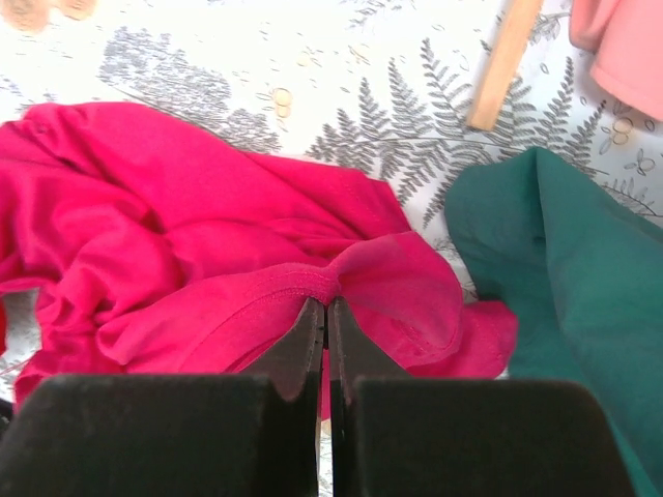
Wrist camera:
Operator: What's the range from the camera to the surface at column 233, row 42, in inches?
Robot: The depth is 9.2 inches.
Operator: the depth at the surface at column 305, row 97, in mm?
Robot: Roughly 235 millimetres.
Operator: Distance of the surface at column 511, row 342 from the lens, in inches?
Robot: Around 8.8 inches.
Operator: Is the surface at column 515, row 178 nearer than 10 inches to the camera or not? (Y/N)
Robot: Y
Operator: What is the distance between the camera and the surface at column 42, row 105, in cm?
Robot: Around 24.4 centimetres.
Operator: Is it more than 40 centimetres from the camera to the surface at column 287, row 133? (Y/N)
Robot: N
